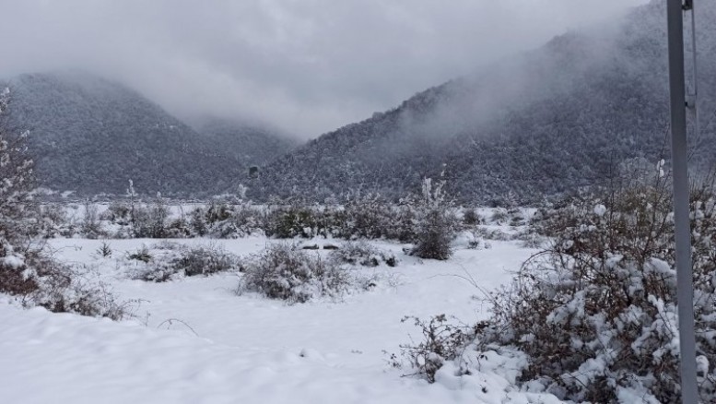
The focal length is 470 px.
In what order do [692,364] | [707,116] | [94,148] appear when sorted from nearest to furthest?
[692,364]
[707,116]
[94,148]

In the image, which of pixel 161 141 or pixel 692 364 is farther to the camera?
pixel 161 141

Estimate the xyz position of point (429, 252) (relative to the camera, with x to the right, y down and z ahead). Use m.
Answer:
(1.75, 1.22, 11.44)

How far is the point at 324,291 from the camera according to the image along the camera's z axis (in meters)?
8.20

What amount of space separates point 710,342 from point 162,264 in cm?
881

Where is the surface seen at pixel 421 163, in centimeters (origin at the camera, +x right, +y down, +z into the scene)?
(469, -282, 3459)

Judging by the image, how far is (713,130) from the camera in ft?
13.6

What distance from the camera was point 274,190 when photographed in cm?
3584

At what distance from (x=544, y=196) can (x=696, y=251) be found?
22942 millimetres

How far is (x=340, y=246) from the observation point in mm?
11641

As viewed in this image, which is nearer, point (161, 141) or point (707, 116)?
point (707, 116)

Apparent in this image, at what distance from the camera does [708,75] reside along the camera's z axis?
8.08 feet

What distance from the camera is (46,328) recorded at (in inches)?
181

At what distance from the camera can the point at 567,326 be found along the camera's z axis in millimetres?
3346

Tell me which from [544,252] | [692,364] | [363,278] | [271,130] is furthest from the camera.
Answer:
[271,130]

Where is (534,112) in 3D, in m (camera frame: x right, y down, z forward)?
(13.55, -6.88, 35.94)

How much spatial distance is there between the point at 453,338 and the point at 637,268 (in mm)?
1959

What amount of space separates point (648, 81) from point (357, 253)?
28.4 meters

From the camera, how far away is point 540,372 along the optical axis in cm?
336

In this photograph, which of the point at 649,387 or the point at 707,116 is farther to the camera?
the point at 649,387

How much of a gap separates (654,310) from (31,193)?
8.58 metres

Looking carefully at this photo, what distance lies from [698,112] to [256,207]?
55.3ft

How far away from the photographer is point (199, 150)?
2066 inches
